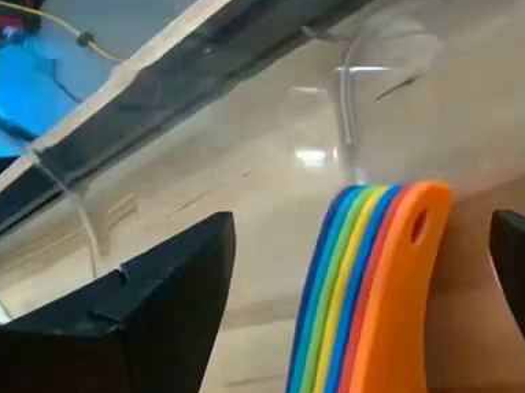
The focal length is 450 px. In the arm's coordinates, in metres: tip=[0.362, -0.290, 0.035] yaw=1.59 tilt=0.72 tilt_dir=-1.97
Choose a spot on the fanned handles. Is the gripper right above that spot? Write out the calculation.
Fanned handles: pixel (383, 266)
Spot straight below the gripper: (367, 229)
Offset right in the image ≈ 0.008 m
Offset up in the image ≈ -0.006 m
Image right, in the arm's axes = (cos(yaw), sin(yaw)) = (cos(1.59), sin(1.59)) = (-0.019, 1.000)
Image up, in the arm's axes = (-sin(yaw), cos(yaw)) = (-1.000, -0.019)
Move = offset right · image right + offset up · image up = 0.008 · (-0.019, 1.000) + (-0.006) · (-1.000, -0.019) = (0.006, 0.008) m
Target = tip + move = (0.362, -0.290) + (0.006, 0.008) = (0.368, -0.282) m
Distance to move = √(0.006² + 0.008²) = 0.010 m
Lined up (within 0.02 m)? 0.010 < 0.02, so yes
